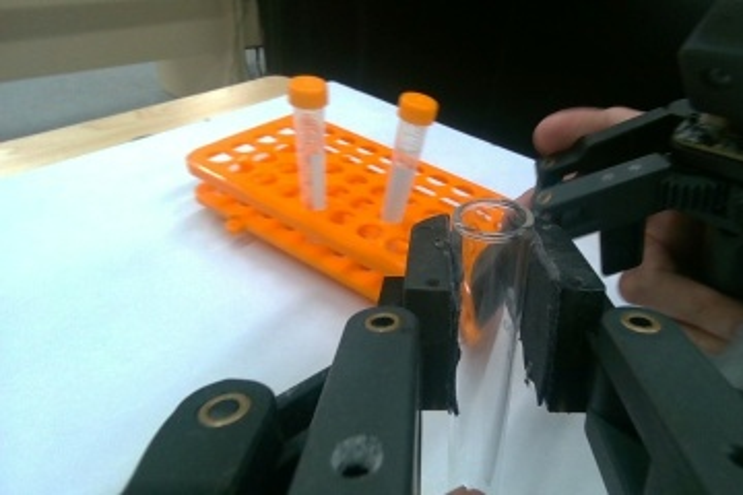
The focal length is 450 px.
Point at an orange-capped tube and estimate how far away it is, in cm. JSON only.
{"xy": [417, 106], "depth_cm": 24.5}
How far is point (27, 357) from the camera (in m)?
0.232
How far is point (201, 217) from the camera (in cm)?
34.3
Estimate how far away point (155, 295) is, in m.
0.277
